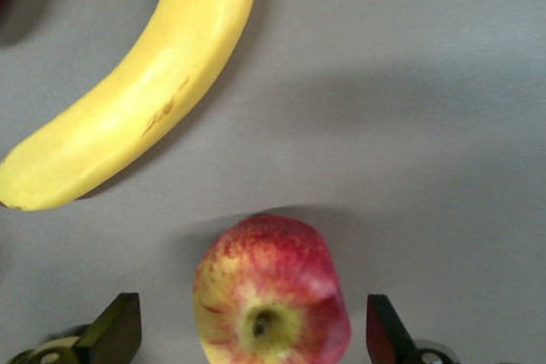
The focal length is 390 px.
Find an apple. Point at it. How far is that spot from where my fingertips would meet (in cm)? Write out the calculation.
Where the fingertips would meet: at (253, 316), depth ≈ 16.4 cm
Apple: at (271, 302), depth ≈ 15.1 cm
Ahead = object depth - fingertip depth = 15.1 - 16.4 = -1.3 cm
Right of the fingertips ≈ 0.8 cm
Down from the fingertips ≈ -1.0 cm
Total distance = √(ahead² + right² + down²) = √((-1.3)² + 0.8² + (-1.0)²) = 1.8 cm
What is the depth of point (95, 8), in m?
0.196
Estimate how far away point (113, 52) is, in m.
0.199
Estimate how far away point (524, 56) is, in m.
0.193
